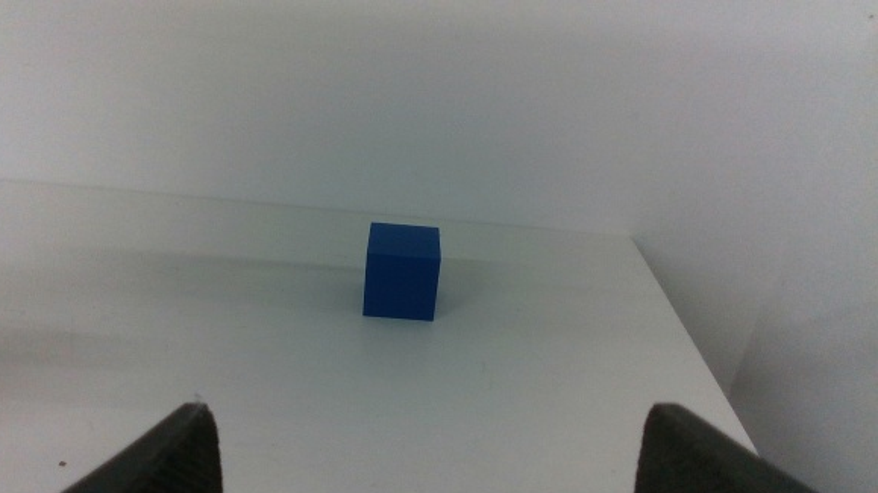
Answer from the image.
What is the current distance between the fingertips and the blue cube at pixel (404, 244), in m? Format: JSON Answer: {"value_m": 0.362}
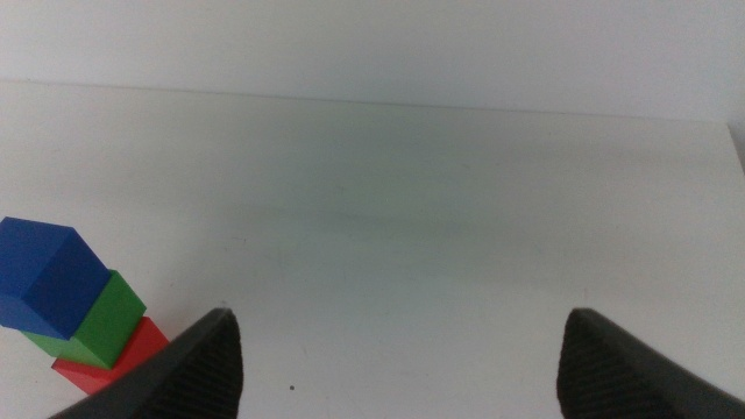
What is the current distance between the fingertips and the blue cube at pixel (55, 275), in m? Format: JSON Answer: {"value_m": 0.266}
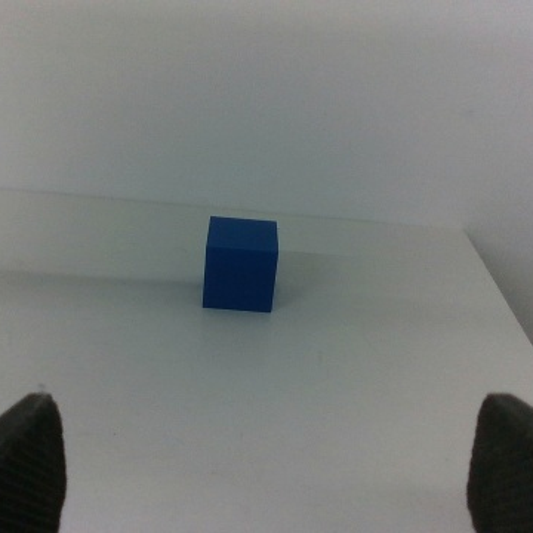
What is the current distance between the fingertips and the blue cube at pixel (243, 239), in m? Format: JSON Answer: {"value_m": 0.361}
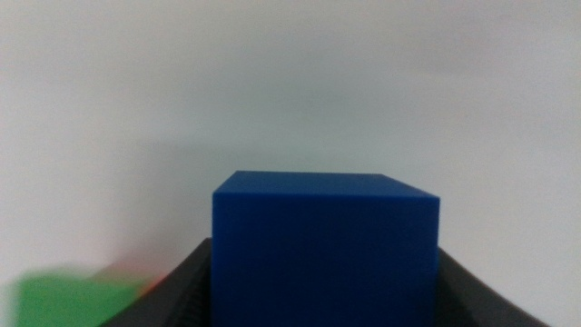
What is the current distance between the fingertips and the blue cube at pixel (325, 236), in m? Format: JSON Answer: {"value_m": 0.025}
